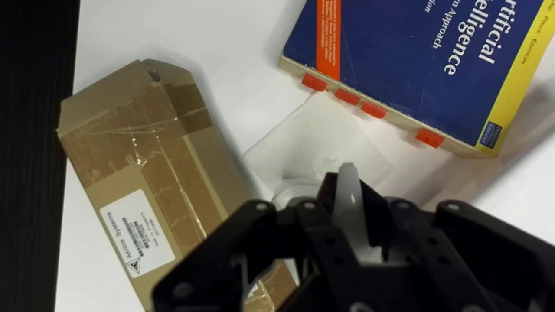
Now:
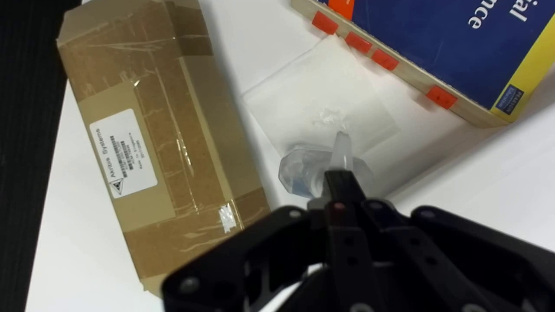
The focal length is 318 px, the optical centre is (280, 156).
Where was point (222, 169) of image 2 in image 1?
hidden
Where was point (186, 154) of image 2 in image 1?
[201, 227]
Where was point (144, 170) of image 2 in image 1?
[160, 247]
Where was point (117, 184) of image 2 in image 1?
[134, 264]
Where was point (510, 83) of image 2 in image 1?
[489, 120]
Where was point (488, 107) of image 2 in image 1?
[473, 144]
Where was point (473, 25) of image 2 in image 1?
[449, 72]
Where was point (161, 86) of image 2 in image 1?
[168, 165]
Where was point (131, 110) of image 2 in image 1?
[140, 190]
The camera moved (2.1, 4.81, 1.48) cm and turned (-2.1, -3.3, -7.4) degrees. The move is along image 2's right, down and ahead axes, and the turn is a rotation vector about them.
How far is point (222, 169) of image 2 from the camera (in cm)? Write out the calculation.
In image 1: hidden, so can't triangulate
Depth by eye: about 28.8 cm
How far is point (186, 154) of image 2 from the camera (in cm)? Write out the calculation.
In image 1: (201, 227)
Lens distortion: small
Without the rotation = (201, 227) rotated by (2.1, 3.3, 7.4) degrees = (213, 205)
Disparity in y = 205 - 154 = 51 px
Pixels from centre = 205 - 156 = 49 px
Depth = (focal length * move down - pixels from centre * move ahead) / disparity = (318 * 4.81 - 49 * 1.48) / 51 = (1529.58 - 72.52) / 51 = 1457.06 / 51 = 28.6 cm
